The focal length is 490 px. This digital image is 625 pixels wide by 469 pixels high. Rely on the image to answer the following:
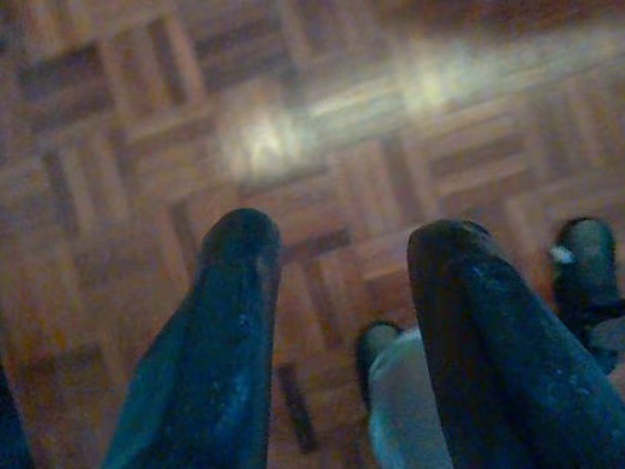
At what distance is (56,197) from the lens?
69.3 cm

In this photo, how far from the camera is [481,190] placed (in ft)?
2.106

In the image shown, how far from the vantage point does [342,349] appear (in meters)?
0.658

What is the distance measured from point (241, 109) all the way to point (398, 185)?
0.239 meters

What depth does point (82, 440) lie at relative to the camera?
0.690 metres

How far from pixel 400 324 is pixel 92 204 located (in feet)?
1.508

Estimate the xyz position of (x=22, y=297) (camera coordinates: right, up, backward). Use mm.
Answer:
(-413, -90, -693)

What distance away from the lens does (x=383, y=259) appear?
652 millimetres

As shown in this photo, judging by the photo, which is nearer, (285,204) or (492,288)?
(492,288)

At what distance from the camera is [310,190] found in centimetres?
65.3

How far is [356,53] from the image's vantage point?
64.9cm

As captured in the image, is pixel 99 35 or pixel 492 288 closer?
pixel 492 288

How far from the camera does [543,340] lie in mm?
62

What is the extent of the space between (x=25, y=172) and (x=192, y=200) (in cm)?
25.2

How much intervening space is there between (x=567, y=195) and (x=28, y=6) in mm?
798

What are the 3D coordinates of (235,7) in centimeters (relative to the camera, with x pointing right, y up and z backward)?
(-10.7, 31.4, -66.1)

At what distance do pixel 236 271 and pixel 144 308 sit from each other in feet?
2.147

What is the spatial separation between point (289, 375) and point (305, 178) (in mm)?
266

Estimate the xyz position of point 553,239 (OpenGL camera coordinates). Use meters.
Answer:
(0.315, -0.007, -0.638)

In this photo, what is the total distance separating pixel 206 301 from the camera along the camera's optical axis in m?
0.067
